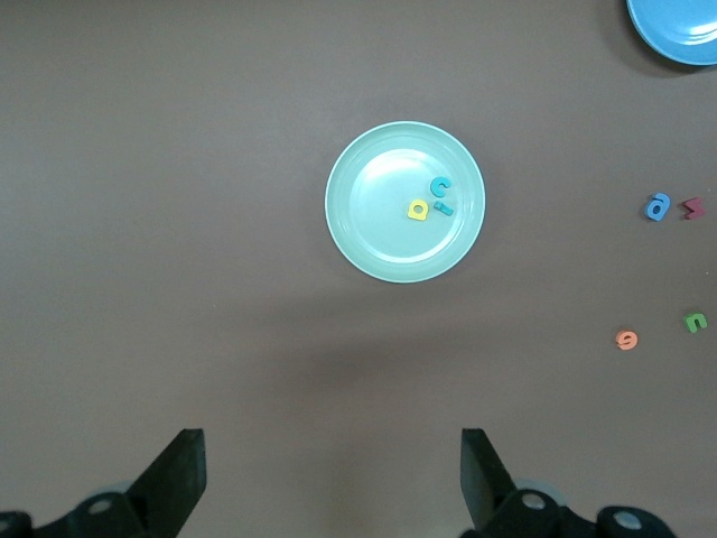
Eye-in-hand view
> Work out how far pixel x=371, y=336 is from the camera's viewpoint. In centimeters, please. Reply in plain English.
The camera's distance to pixel x=371, y=336 comes out to 58.9cm.
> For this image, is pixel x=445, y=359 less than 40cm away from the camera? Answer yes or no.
No
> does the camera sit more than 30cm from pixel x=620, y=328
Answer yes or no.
Yes
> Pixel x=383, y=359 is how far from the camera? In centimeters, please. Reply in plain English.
The depth at pixel x=383, y=359 is 59.4cm.
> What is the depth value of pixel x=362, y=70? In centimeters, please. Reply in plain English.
From the lens, pixel x=362, y=70 is about 53.2cm away.
